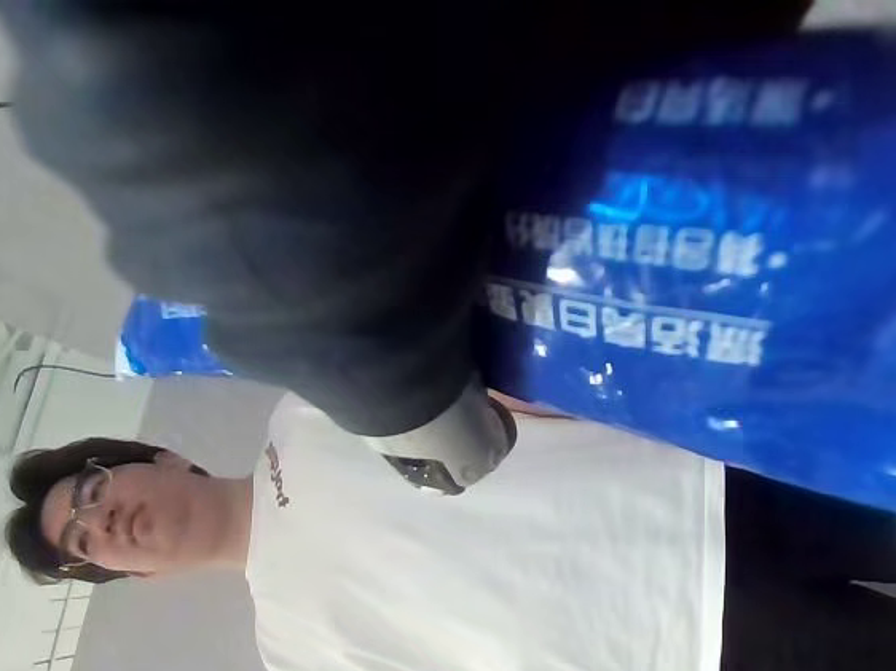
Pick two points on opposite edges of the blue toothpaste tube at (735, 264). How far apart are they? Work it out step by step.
Physical size ≈ 5.5 cm
Opposite edges: (735, 50), (735, 464)
Apparent size = 464 - 50 = 414 px
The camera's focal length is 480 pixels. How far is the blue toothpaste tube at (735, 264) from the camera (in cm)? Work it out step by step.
Depth = focal length · physical size / apparent size = 480 · 5.5 / 414 = 6.4 cm
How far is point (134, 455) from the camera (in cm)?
59.8
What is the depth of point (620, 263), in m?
0.07
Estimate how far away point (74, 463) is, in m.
0.57
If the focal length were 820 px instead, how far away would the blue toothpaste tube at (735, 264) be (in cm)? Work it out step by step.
Depth = focal length · physical size / apparent size = 820 · 5.5 / 414 = 10.9 cm
